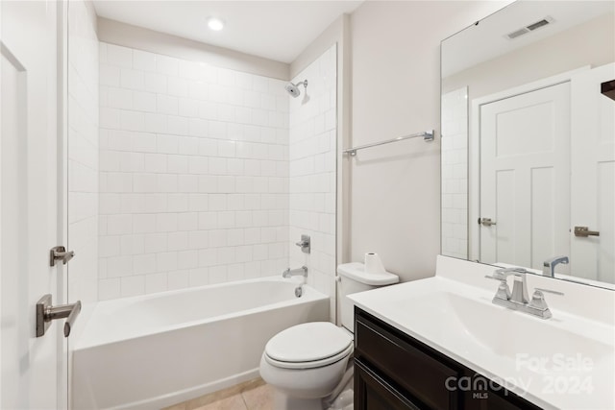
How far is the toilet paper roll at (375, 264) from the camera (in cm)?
169.2
